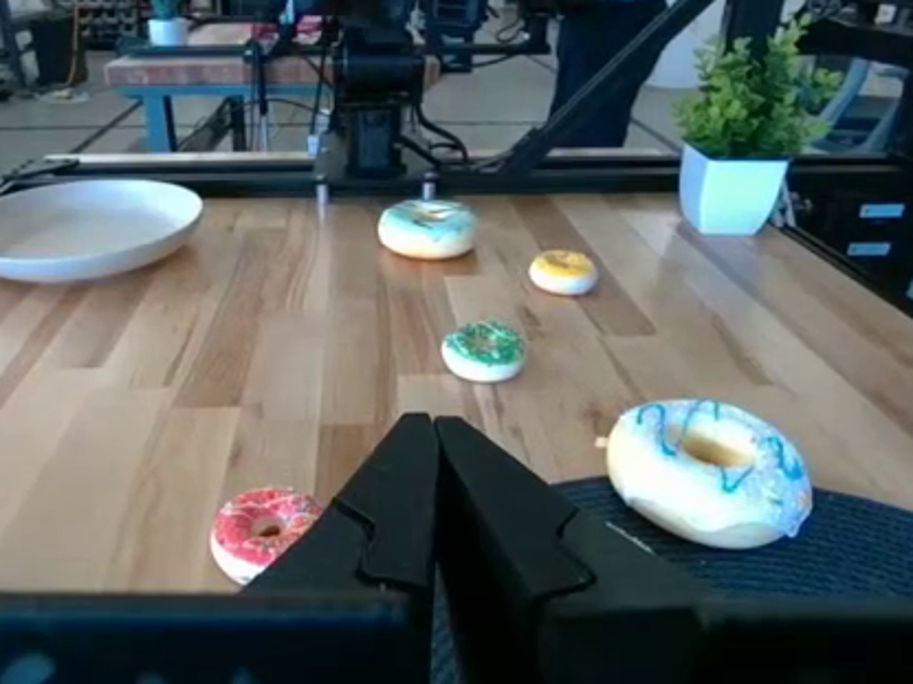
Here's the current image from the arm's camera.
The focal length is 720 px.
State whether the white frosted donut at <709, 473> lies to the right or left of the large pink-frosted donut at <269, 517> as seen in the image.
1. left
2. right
2
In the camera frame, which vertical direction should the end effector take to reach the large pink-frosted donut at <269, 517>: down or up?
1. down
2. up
1
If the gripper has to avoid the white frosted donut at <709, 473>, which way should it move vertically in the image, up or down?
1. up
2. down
1
